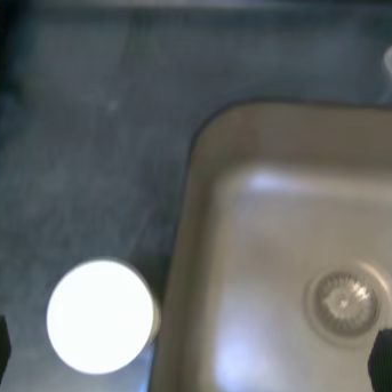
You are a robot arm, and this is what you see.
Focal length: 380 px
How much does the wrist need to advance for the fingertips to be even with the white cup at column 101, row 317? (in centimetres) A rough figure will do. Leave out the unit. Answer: 12
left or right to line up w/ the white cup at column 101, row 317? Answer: left
